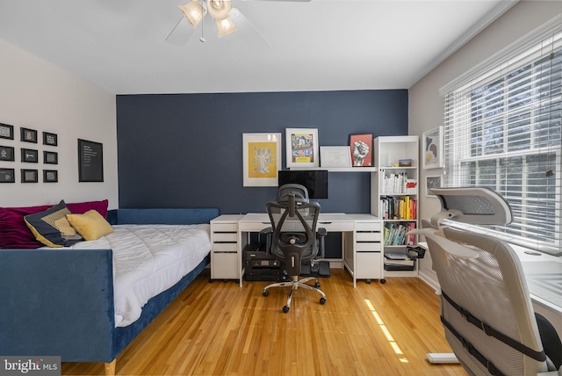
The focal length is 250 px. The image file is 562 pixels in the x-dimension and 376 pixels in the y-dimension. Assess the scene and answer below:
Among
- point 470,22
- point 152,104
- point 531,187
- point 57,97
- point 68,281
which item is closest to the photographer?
point 68,281

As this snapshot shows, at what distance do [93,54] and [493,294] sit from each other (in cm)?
363

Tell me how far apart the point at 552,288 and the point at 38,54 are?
14.4 ft

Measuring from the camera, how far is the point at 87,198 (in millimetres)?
3238

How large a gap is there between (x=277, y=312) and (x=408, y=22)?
281cm

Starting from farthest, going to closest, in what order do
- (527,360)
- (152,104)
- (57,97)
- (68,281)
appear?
(152,104), (57,97), (68,281), (527,360)

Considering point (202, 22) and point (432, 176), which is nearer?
point (202, 22)

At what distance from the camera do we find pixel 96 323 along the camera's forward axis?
147cm

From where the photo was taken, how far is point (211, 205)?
12.1ft

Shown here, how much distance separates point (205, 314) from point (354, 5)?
9.51 ft

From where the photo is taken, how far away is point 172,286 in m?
2.24

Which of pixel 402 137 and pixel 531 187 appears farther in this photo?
pixel 402 137

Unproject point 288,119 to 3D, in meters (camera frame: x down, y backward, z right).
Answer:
(-1.00, -3.59, 0.11)

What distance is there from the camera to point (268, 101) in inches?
142

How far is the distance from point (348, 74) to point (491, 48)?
1.37 meters

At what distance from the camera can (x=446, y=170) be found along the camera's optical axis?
271 centimetres

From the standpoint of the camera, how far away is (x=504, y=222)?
111cm

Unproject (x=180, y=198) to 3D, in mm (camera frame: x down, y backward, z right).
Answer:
(164, -3697, -1500)

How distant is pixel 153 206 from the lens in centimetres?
371

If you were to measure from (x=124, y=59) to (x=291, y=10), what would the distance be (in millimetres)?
1928

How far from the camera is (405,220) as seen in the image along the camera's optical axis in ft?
10.5

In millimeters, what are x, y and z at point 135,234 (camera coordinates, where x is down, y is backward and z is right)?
(543, -2918, -1711)

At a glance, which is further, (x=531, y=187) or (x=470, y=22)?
(x=470, y=22)
